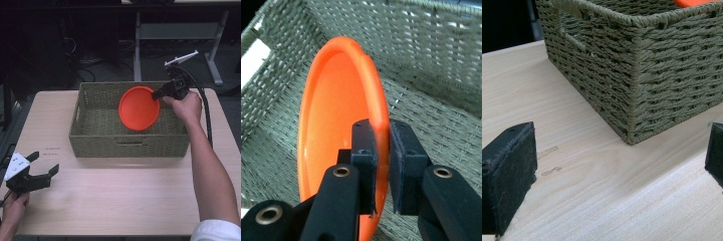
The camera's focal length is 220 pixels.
- Is the distance from the camera to the spot at (480, 129) smaller than the distance from the camera to the spot at (337, 172)? Return a boolean.
- False
- What's the distance between the spot at (444, 130) and the spot at (337, 172) (centimeters)?
- Straight line: 22.0 cm.
- What depth would a depth sensor at the camera report for the spot at (370, 132) (centimeters)?
- It's about 9.1 cm away.
